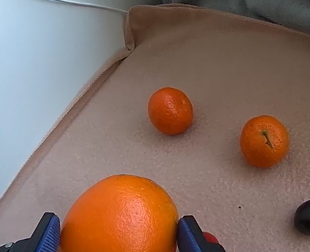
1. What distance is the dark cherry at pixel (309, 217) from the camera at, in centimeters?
The camera is 12.3 cm from the dark cherry at pixel (309, 217).
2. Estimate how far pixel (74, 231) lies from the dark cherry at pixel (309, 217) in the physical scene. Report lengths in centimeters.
I get 13.7 cm.
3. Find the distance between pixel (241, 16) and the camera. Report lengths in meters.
0.246 m, roughly.
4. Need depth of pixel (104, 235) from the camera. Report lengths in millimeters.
99 mm or so.
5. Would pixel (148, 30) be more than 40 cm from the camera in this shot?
no
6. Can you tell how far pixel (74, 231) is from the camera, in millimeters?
Depth: 103 mm.
